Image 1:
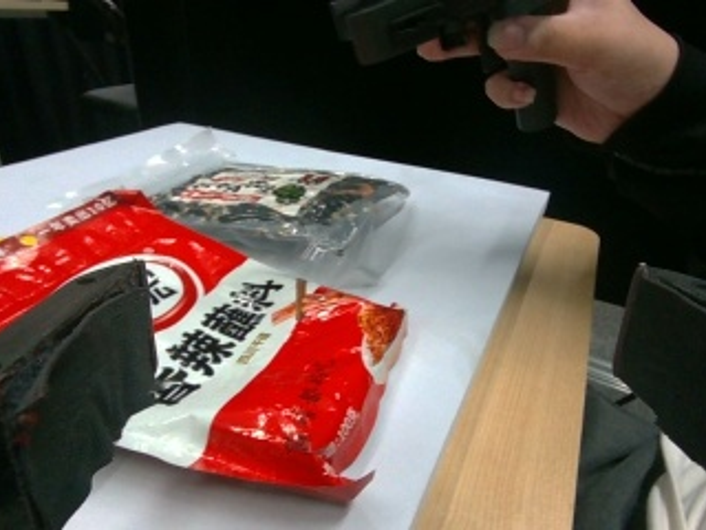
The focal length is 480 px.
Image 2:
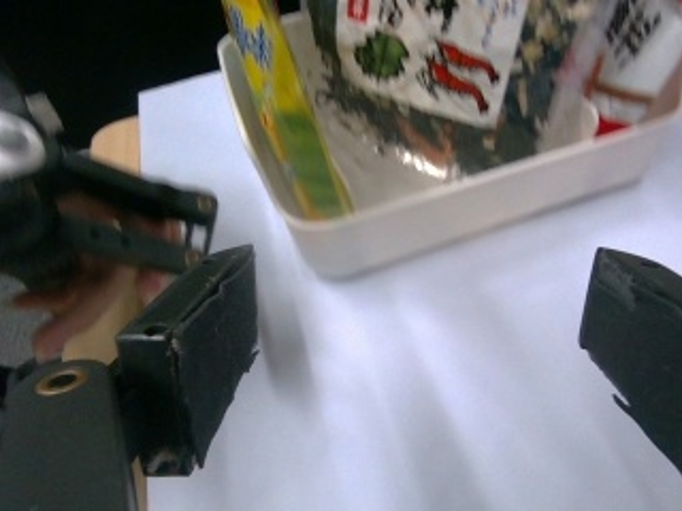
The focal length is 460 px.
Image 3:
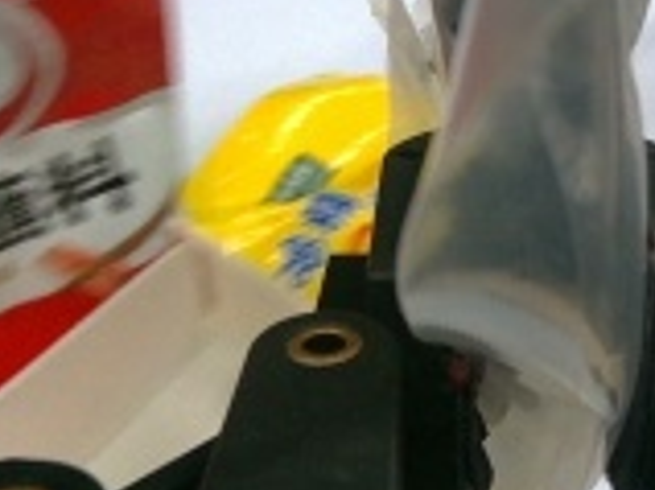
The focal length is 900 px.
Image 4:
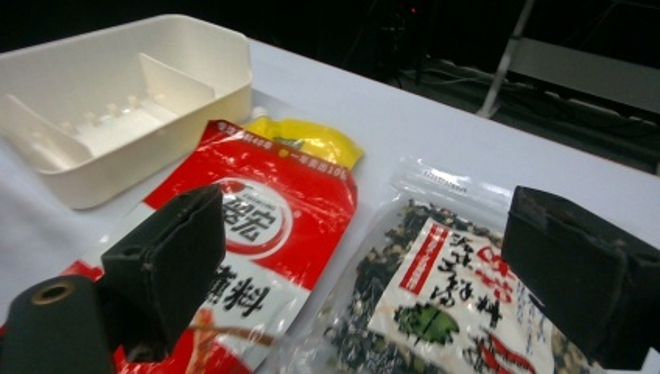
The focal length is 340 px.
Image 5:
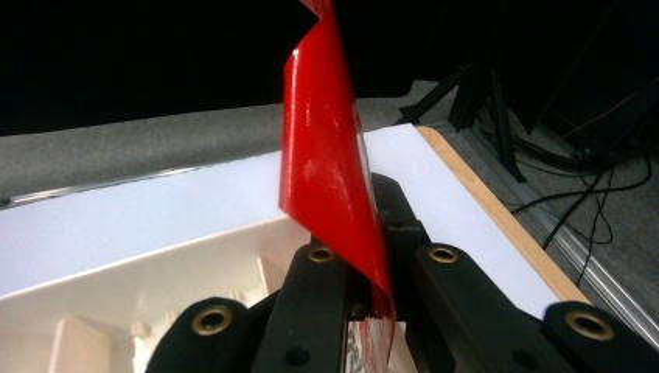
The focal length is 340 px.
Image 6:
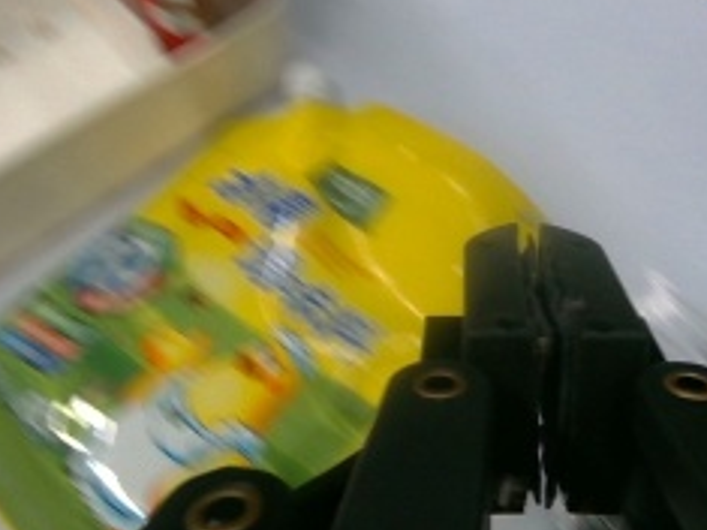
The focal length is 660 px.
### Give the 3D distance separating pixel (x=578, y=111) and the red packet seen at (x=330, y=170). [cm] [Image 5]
Around 140.3 cm, point to point.

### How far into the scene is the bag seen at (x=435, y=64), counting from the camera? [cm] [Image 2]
Estimated at 23.1 cm.

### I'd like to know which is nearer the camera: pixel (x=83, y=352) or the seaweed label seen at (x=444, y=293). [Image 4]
Pixel (x=83, y=352) sits closer.

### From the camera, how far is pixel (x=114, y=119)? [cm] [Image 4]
39.1 cm.

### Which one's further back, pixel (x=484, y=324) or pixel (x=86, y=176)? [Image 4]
Pixel (x=86, y=176), by depth.

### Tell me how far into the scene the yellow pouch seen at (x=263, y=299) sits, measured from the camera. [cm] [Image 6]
The depth is 23.7 cm.

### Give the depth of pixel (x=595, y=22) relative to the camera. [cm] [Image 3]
Approximately 6.7 cm.

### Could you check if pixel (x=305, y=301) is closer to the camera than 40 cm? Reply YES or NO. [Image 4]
YES

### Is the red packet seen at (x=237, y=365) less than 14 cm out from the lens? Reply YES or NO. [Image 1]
NO

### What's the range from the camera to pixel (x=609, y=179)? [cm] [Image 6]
About 26.2 cm from the camera.

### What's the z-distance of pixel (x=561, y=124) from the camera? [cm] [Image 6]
It's 28.2 cm away.

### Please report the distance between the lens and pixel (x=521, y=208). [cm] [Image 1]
I'd say 45.5 cm.

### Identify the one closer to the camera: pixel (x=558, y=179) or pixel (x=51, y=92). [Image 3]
Pixel (x=558, y=179) is closer to the camera.

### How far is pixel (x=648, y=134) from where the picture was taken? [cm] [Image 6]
27.0 cm, roughly.

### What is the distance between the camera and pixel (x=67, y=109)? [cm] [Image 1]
Depth: 203.4 cm.

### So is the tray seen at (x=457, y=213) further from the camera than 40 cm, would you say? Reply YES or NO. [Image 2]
NO

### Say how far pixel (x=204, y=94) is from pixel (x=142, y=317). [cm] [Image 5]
That's roughly 107.7 cm.

